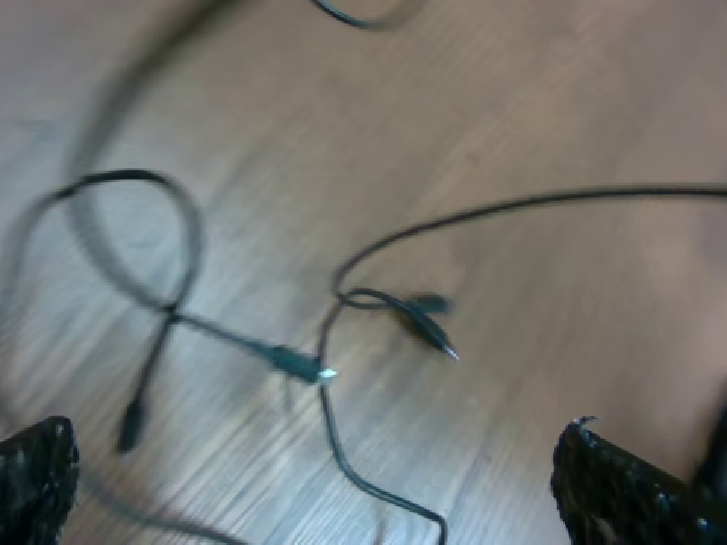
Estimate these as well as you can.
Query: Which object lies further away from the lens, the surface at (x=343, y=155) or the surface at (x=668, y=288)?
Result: The surface at (x=668, y=288).
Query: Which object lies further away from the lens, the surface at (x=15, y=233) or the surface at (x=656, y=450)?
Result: The surface at (x=656, y=450).
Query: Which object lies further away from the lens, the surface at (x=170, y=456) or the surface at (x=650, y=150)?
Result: The surface at (x=650, y=150).
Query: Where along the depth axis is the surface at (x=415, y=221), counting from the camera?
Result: 40.4 centimetres.
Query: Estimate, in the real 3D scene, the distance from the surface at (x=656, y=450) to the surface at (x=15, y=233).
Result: 55.2 centimetres.
